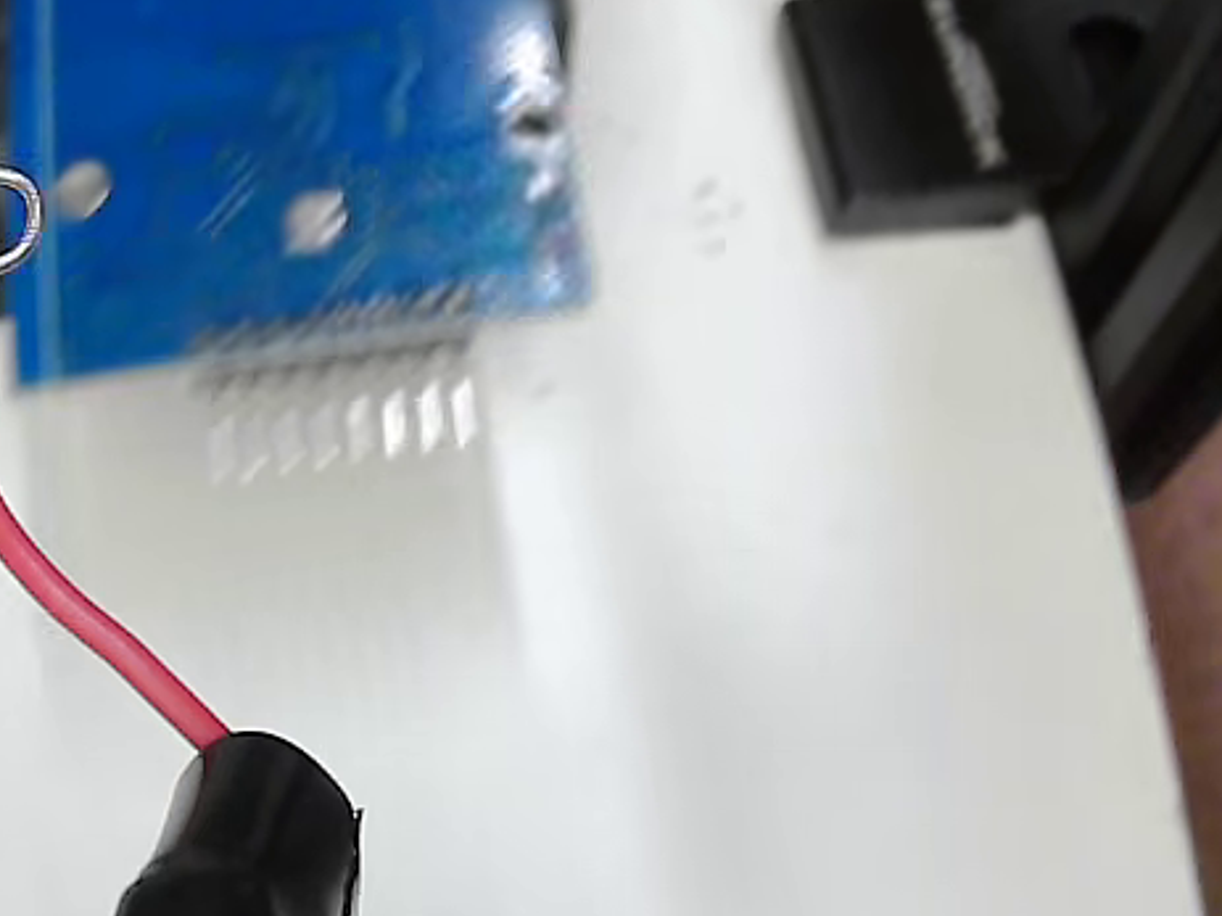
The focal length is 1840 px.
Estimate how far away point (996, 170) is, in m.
0.355
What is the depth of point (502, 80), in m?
0.280
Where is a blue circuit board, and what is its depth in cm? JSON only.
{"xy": [283, 19], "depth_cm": 28.5}
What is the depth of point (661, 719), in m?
0.324
